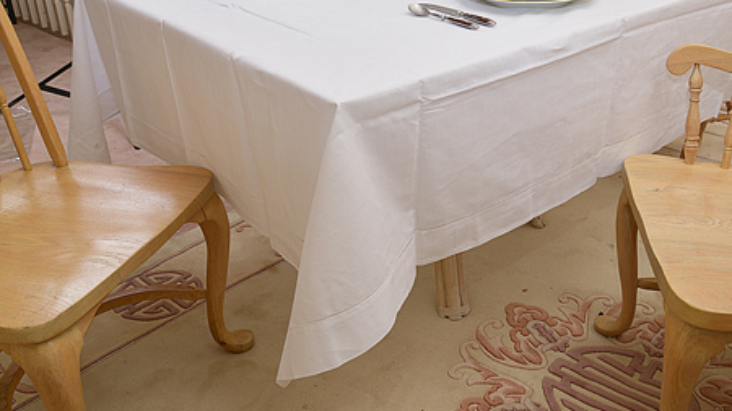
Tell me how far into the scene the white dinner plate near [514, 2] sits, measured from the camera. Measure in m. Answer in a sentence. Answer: From where the picture was taken, the white dinner plate near [514, 2] is about 1.839 meters away.
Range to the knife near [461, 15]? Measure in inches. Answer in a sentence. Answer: In camera coordinates, the knife near [461, 15] has a depth of 70.7 inches.
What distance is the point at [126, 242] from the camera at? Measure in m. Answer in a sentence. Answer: Measured from the camera, the point at [126, 242] is 1.641 meters away.
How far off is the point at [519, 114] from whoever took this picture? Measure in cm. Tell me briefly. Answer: The point at [519, 114] sits 170.5 centimeters from the camera.
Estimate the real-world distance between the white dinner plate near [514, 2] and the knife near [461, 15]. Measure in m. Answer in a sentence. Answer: The segment joining the white dinner plate near [514, 2] and the knife near [461, 15] has a length of 0.116 meters.
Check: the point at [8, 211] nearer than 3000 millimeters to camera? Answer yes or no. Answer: yes
